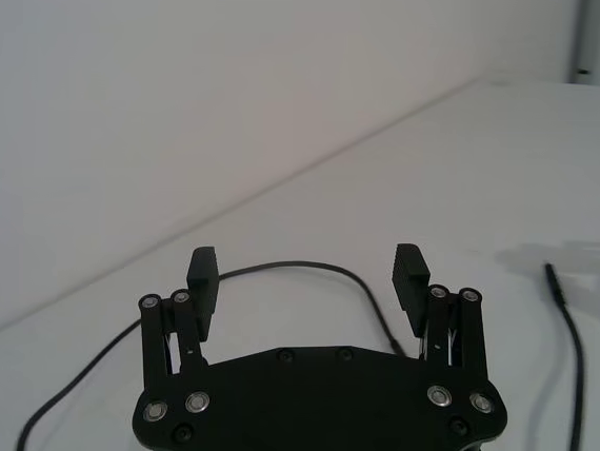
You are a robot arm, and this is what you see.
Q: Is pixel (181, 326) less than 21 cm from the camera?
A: Yes
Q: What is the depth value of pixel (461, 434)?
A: About 9.7 cm.
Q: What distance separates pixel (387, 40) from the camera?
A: Maybe 59.5 cm.
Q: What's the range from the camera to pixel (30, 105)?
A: It's 33.5 cm away.
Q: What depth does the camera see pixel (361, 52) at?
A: It's about 56.7 cm away.
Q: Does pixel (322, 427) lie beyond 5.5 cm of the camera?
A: Yes
